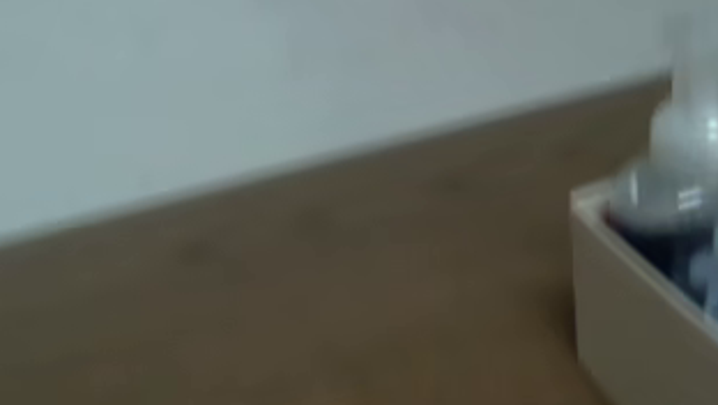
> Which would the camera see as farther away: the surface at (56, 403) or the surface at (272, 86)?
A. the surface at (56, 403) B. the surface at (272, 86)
B
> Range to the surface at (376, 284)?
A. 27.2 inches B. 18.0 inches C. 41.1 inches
B
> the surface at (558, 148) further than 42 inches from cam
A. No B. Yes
A
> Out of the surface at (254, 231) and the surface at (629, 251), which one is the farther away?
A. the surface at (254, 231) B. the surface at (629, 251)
A
